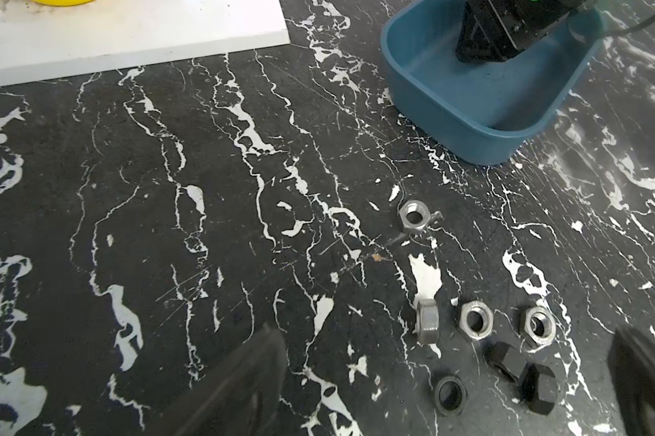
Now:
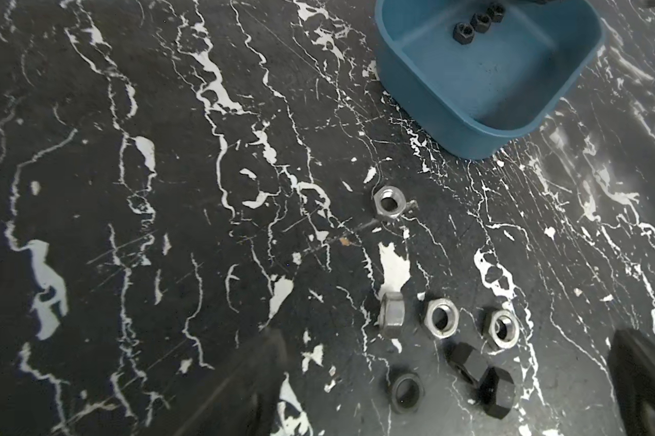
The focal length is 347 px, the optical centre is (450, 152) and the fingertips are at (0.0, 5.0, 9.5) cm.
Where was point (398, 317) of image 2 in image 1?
[432, 321]
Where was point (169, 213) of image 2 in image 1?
[220, 249]
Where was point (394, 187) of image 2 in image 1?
[418, 201]
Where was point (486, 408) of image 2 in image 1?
[530, 406]
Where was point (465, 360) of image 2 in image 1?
[503, 358]
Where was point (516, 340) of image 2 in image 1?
[554, 335]
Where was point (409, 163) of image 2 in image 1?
[429, 177]
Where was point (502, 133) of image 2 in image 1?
[513, 134]
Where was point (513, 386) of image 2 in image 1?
[556, 381]
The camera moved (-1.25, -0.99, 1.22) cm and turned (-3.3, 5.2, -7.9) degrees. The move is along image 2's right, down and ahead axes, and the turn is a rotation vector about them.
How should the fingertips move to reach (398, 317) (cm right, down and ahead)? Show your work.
Match in image 1: (432, 321)
Lens distortion: small
Without the rotation = (432, 321) rotated by (3.3, -5.2, 7.9) degrees = (380, 293)
Disparity in y = 293 - 317 = -24 px
Pixels from centre = 293 - 152 = 141 px
Depth = (focal length * move down - pixels from centre * move ahead) / disparity = (347 * (-0.99) - 141 * 1.22) / (-24) = (-343.53 - 172.02) / (-24) = -515.55 / (-24) = 21.5 cm
Right of the camera: about -3.2 cm
Down from the camera: about 9.6 cm
From the fingertips = (right, down, depth) - fingertips = (-3.2, 9.6, 21.5) - (0.0, 5.0, 9.5) = (-3.2, 4.6, 12.0) cm
Between the fingers? no
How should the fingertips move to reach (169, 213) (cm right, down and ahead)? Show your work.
Match in image 1: (220, 249)
Lens distortion: small, but non-square pixels can throw off triangulation
Depth by eye: about 22.0 cm
Right of the camera: about -17.8 cm
Down from the camera: about 3.7 cm
From the fingertips = (right, down, depth) - fingertips = (-17.8, 3.7, 22.0) - (0.0, 5.0, 9.5) = (-17.8, -1.3, 12.5) cm
Between the fingers? no
